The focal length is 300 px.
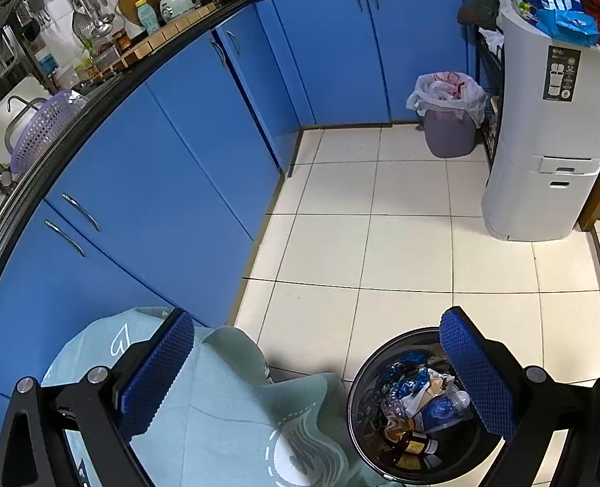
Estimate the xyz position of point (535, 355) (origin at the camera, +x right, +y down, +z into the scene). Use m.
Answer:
(0.648, 0.323, 0.606)

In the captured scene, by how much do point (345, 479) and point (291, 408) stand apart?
15.8cm

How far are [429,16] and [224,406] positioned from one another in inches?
49.29

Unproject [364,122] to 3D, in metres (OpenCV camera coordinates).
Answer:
(0.303, -0.573, 1.326)

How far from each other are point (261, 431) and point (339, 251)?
0.814m

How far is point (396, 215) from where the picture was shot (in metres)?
1.026

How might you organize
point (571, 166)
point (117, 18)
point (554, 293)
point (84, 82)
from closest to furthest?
point (571, 166) → point (554, 293) → point (84, 82) → point (117, 18)

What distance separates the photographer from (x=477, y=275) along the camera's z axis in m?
0.805

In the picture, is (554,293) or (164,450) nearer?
(164,450)

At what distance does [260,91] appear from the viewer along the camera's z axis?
103.8cm

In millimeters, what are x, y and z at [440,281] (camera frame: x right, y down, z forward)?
(423, 119, 840)

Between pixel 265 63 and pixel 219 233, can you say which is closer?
pixel 219 233

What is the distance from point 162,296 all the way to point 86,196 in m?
0.316

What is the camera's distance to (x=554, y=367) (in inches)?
22.04

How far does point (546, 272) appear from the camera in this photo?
71.3 centimetres

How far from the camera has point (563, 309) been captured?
2.068ft

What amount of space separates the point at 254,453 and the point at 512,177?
833 millimetres

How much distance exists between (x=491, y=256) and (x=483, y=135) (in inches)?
20.10

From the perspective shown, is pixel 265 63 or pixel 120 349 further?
pixel 265 63

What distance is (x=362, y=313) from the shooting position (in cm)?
86.9

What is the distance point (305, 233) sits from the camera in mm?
1108

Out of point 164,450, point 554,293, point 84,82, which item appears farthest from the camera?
point 84,82

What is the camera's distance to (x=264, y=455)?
21.6 cm
